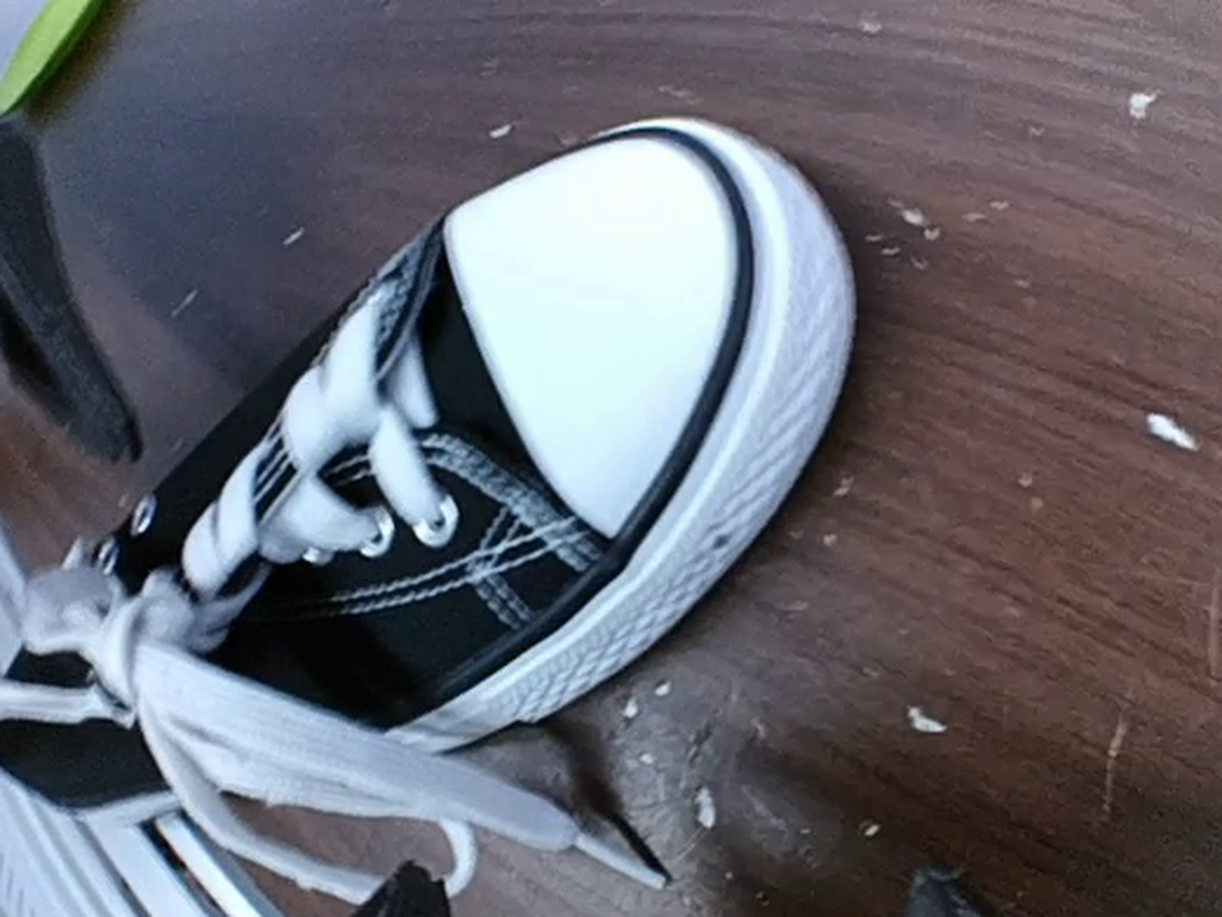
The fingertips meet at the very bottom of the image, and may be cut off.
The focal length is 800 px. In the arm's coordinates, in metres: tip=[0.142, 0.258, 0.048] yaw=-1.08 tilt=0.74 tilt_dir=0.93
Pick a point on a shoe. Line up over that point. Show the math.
Shoe: at (503, 470)
Spot straight below the gripper: (755, 848)
Error right in the picture ≈ -0.028 m
Error up in the picture ≈ 0.062 m
Picture right, in the arm's axes = (cos(yaw), sin(yaw)) = (cos(-1.08), sin(-1.08)) = (0.471, -0.882)
Picture up, in the arm's axes = (-sin(yaw), cos(yaw)) = (0.882, 0.471)
Move = error right * picture right + error up * picture up = -0.028 * (0.471, -0.882) + 0.062 * (0.882, 0.471) = (0.041, 0.054) m
Goal = tip + move = (0.142, 0.258) + (0.041, 0.054) = (0.183, 0.312) m
Length of the move = sqrt(0.041^2 + 0.054^2) = 0.068 m
Lined up before the move (within 0.02 m)? 0.068 >= 0.02, so no
